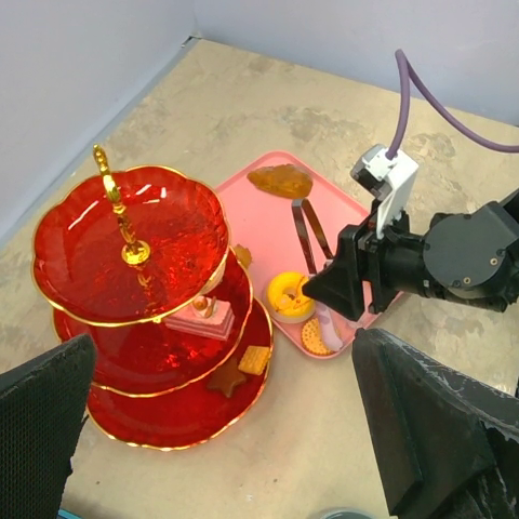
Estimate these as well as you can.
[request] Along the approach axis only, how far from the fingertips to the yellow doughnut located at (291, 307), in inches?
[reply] 10.6 inches
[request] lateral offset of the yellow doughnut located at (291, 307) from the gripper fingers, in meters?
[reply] 0.052 meters right
